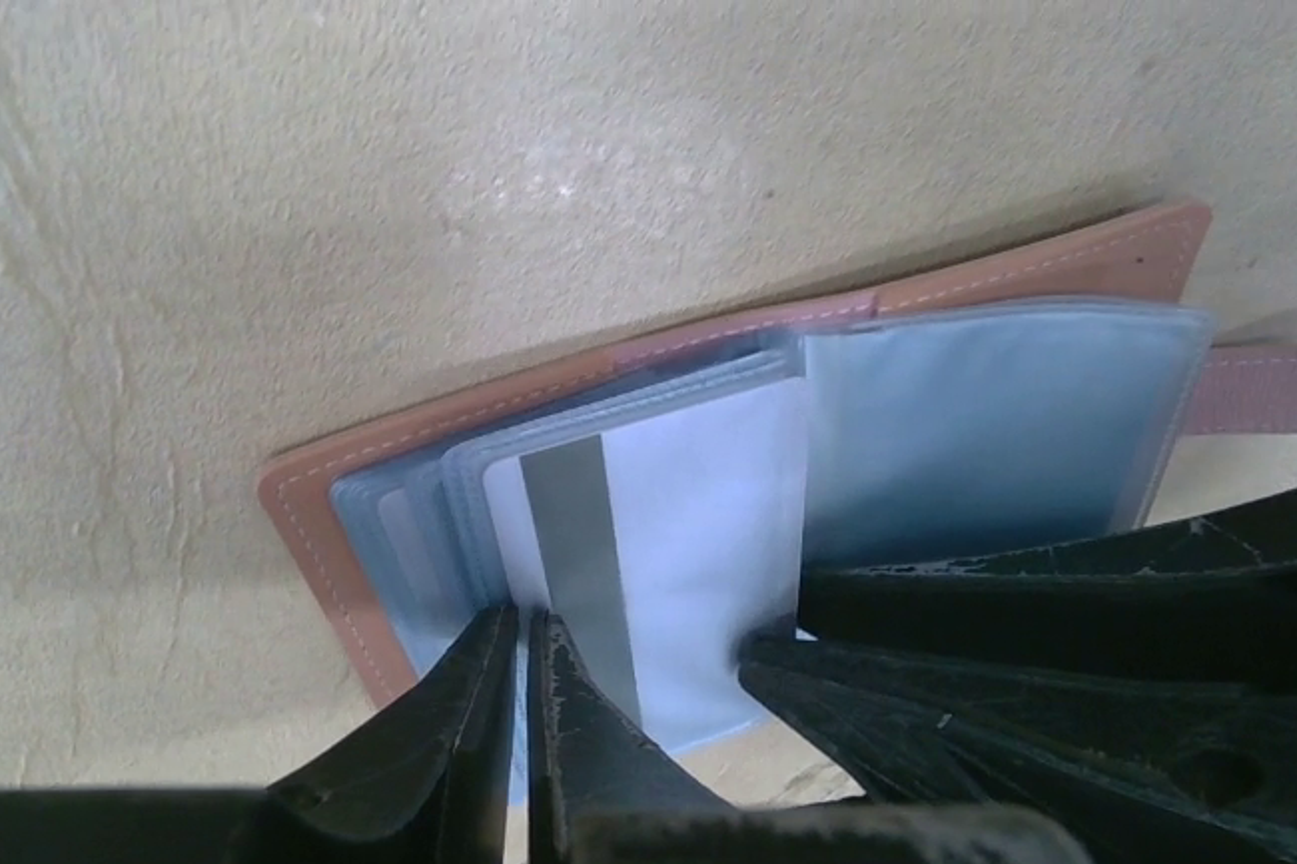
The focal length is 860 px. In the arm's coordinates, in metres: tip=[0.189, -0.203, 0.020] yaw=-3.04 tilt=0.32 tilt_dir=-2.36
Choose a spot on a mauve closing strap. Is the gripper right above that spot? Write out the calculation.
Mauve closing strap: at (1262, 390)
Where the gripper would land: (504, 568)
Error right in the image: about 0.154 m
Error up in the image: about 0.023 m
Image right, in the arm's axes = (cos(yaw), sin(yaw)) = (cos(-3.04), sin(-3.04)) = (-0.995, -0.101)
Image up, in the arm's axes = (-sin(yaw), cos(yaw)) = (0.101, -0.995)
Move = error right * image right + error up * image up = 0.154 * (-0.995, -0.101) + 0.023 * (0.101, -0.995) = (-0.151, -0.038) m
Goal = tip + move = (0.189, -0.203) + (-0.151, -0.038) = (0.038, -0.241) m
Distance to move = sqrt((-0.151)^2 + (-0.038)^2) = 0.156 m
Lined up (within 0.02 m)? 0.156 >= 0.02, so no
